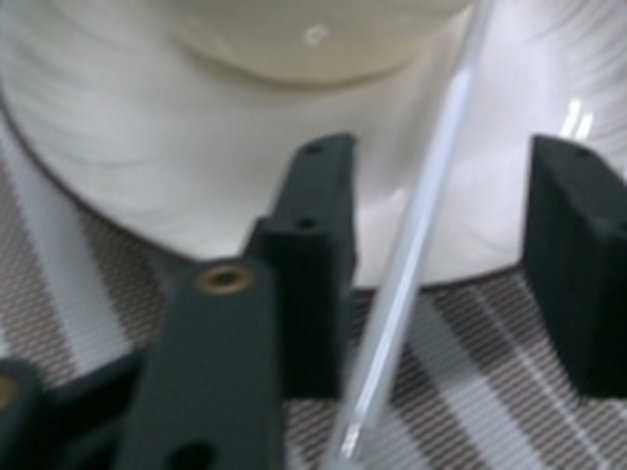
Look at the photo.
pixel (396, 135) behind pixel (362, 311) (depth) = 25 millimeters
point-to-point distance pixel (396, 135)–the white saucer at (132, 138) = 72 millimeters
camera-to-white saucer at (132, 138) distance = 168 millimeters
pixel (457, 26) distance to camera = 200 millimeters
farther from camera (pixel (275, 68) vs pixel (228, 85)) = Pixel (228, 85)
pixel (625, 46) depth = 172 millimeters
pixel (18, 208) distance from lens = 165 millimeters
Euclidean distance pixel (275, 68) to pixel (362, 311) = 66 millimeters
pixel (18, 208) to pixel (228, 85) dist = 64 millimeters
